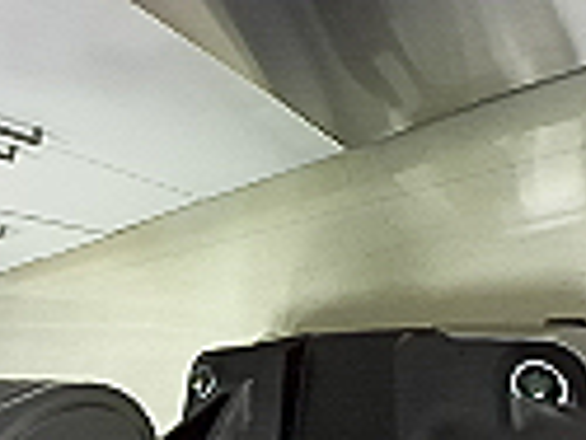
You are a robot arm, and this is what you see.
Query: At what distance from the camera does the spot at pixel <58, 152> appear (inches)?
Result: Estimated at 36.6 inches.
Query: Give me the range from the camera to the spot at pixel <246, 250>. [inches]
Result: The camera is 47.4 inches from the spot at pixel <246, 250>.
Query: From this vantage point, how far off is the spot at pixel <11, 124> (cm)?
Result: That's 82.8 centimetres.
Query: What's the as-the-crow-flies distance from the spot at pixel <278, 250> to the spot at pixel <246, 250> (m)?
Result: That's roughly 0.125 metres.
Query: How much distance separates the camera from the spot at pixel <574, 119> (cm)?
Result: Somewhere near 74.1 centimetres.
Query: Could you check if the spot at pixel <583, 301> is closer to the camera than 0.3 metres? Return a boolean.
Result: false
